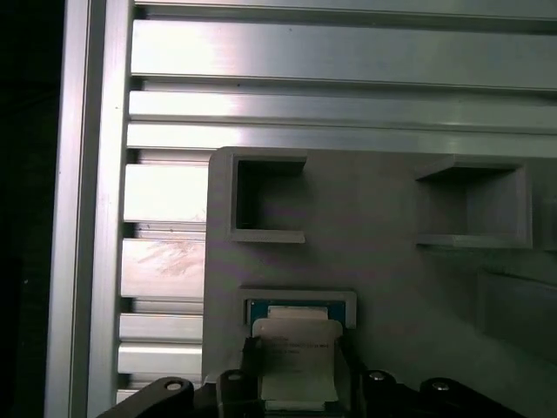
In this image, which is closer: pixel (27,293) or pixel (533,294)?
pixel (533,294)
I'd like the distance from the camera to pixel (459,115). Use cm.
around 18.8 cm
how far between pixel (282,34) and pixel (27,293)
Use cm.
around 114.8 cm
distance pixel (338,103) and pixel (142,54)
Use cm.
around 11.0 cm
